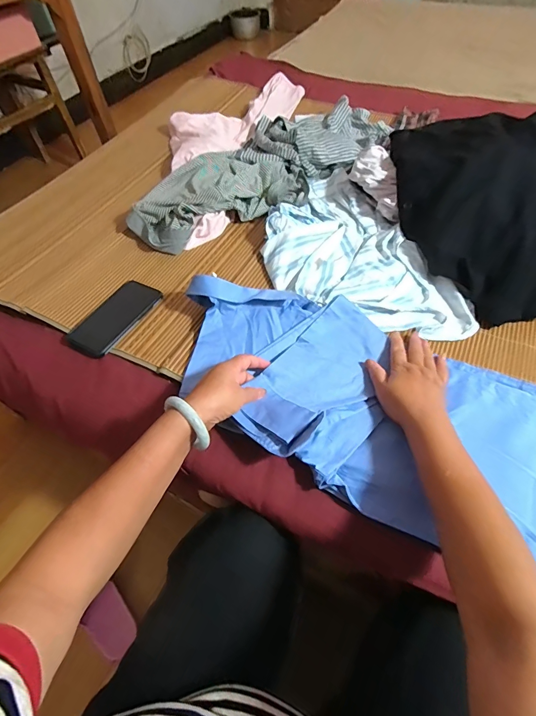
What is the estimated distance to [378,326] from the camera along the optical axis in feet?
1.963

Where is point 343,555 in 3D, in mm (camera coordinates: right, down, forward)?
(104, 270, 505)

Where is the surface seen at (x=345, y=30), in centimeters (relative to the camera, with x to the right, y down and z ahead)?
(30.6, -128.5, 145.0)

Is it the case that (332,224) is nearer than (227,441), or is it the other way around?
(227,441)

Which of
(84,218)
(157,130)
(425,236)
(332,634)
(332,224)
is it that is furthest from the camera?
(157,130)

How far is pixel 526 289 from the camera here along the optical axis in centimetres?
59.0

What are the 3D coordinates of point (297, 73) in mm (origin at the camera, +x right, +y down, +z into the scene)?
(88, -851, 1104)

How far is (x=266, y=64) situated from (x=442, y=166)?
0.818 meters

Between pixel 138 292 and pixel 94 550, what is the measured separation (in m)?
0.424

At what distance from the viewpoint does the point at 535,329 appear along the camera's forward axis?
0.604 metres

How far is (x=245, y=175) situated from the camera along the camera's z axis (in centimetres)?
77.7

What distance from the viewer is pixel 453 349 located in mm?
578

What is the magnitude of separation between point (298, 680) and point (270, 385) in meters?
0.373

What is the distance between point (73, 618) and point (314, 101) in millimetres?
1282

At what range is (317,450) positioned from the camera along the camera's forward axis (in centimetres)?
47.3

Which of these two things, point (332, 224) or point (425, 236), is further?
point (332, 224)

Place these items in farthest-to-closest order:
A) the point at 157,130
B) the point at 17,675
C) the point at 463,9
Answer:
the point at 463,9 > the point at 157,130 > the point at 17,675

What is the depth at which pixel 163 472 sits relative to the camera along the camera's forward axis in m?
0.414

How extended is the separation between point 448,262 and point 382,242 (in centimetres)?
11.6

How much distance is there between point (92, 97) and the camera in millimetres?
1351

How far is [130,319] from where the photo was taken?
0.616m

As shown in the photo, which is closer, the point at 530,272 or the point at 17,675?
the point at 17,675

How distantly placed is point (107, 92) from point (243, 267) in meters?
2.042
